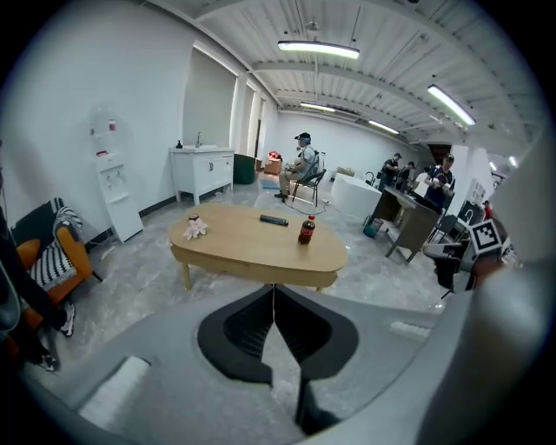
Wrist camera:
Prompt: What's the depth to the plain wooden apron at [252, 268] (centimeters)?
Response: 54.6 cm

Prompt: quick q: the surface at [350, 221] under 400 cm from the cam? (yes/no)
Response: yes

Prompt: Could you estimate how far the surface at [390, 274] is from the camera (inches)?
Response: 43.7 in

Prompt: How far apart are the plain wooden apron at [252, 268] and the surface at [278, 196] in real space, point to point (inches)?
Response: 82.0 in

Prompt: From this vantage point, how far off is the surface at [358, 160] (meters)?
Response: 4.670 m

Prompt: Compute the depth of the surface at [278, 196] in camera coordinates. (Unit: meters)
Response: 2.516 m

